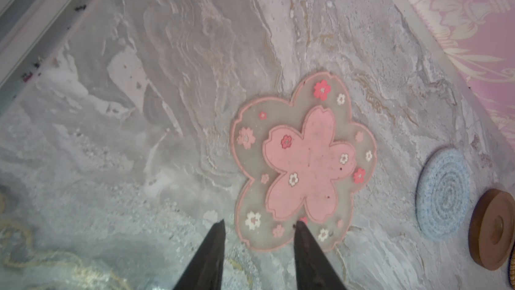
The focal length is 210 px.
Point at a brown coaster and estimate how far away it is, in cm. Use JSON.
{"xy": [493, 222], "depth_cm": 30.5}
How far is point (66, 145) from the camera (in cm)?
12.3
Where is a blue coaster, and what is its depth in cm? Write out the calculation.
Location: (442, 199)
Endpoints: (442, 148), (442, 238)
Apparent size = 238 - 148 = 90 px
Real size: about 10.8 cm
Depth = focal length * real size / apparent size = 210 * 10.8 / 90 = 25.2 cm
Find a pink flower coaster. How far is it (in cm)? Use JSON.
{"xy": [303, 153], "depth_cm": 18.5}
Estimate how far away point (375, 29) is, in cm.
21.0
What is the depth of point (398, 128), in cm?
22.9
